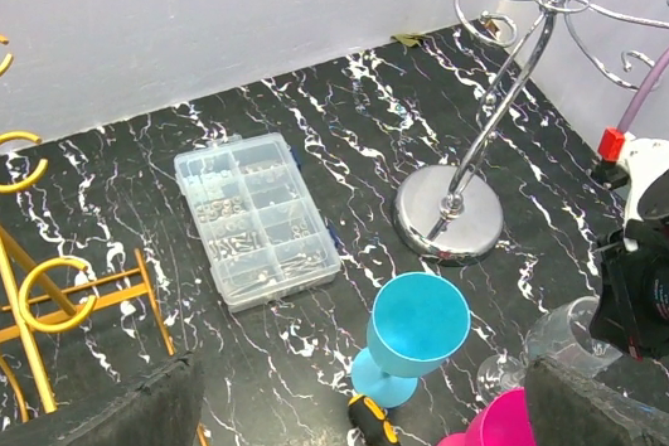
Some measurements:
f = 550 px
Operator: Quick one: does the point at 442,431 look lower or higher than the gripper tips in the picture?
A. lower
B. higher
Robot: A.
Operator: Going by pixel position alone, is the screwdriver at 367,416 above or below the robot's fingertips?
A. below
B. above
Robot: A.
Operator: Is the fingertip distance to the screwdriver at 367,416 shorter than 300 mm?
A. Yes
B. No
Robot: B.
